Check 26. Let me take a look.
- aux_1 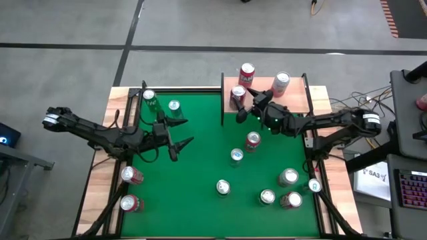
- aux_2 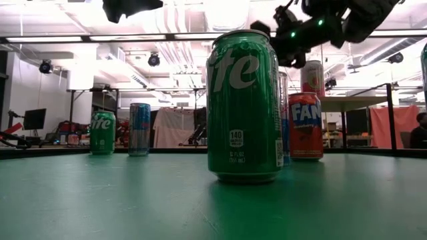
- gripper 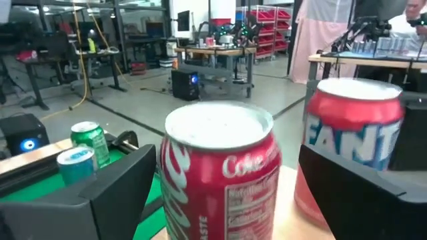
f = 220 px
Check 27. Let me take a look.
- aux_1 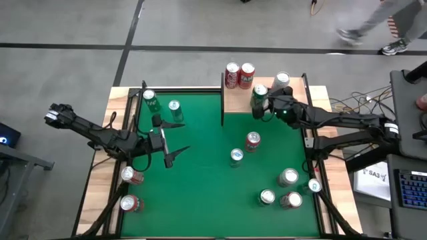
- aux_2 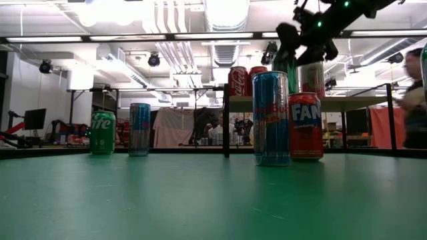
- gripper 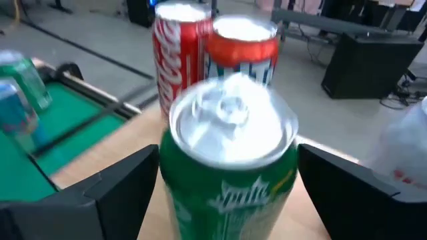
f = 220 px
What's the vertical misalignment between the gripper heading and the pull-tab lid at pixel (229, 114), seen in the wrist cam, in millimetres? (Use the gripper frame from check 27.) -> up: 27 millimeters
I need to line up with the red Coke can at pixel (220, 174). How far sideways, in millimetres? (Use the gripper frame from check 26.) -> left: 7 millimeters
